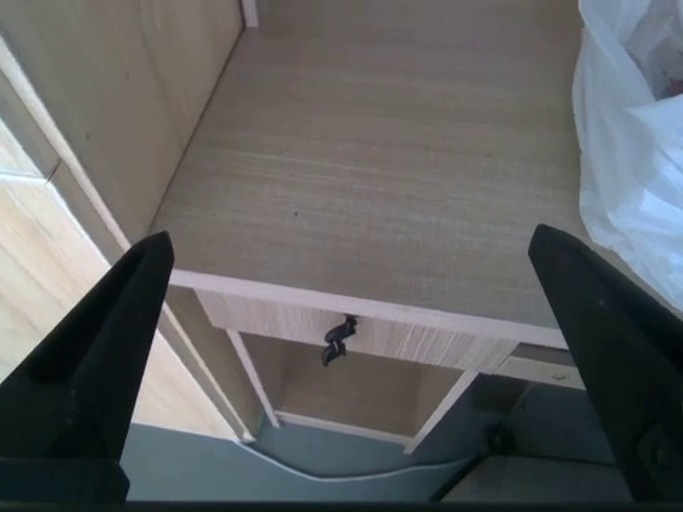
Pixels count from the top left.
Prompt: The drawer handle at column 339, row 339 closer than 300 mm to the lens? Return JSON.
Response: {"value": false}

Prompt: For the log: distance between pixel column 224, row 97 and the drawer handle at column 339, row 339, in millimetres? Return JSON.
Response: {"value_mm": 268}

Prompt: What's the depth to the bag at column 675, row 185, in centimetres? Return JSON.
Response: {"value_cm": 29.7}

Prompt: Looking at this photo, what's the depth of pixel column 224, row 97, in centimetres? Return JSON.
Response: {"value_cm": 46.1}

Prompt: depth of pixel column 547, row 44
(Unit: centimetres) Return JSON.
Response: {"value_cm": 53.0}

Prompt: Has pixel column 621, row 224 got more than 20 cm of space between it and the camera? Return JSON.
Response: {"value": true}

